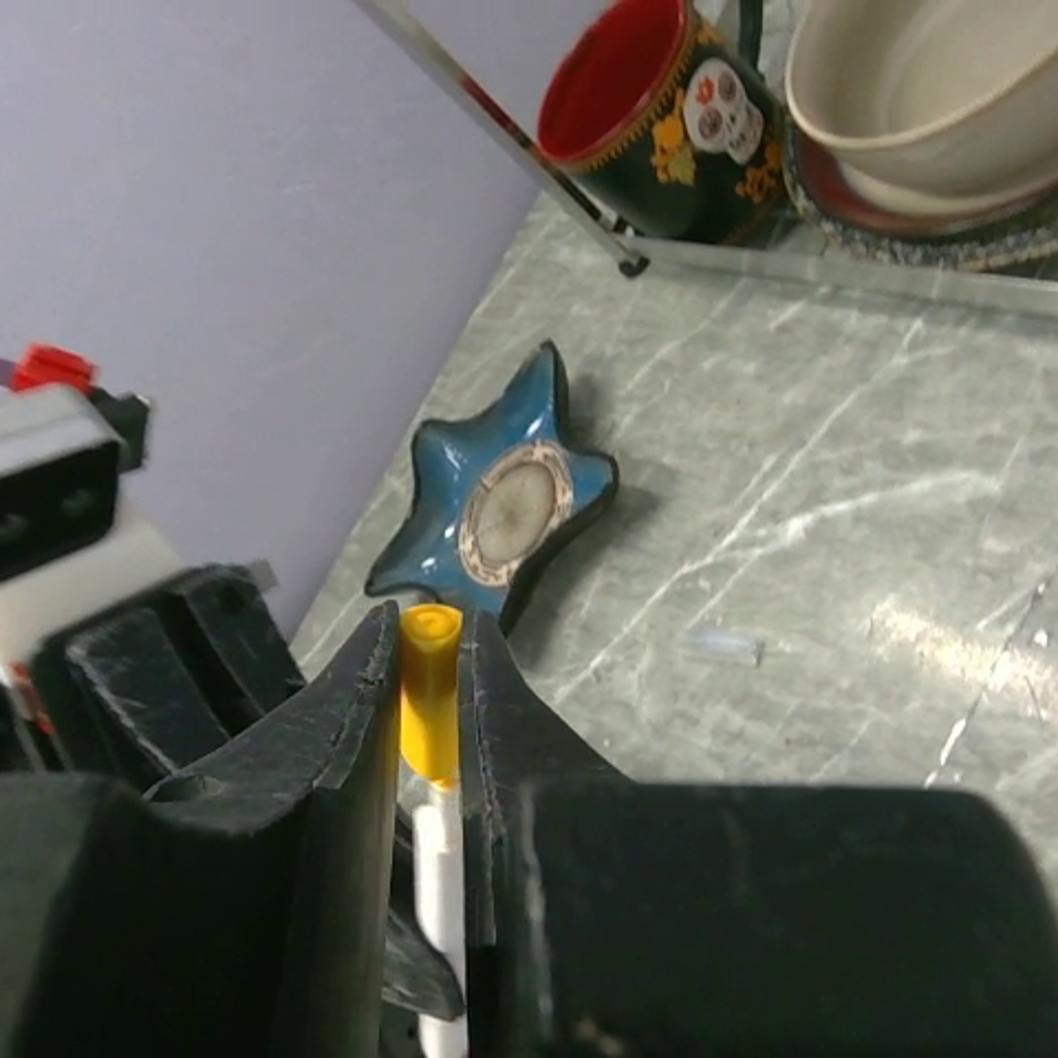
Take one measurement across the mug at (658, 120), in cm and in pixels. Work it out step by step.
Actual span ≈ 14.7 cm
Opposite edges: (580, 42), (759, 221)
Span in the image = √((759 − 580)² + (221 − 42)²) = 253 px
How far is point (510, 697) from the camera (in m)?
0.102
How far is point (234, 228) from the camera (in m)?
0.663
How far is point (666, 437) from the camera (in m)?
0.518
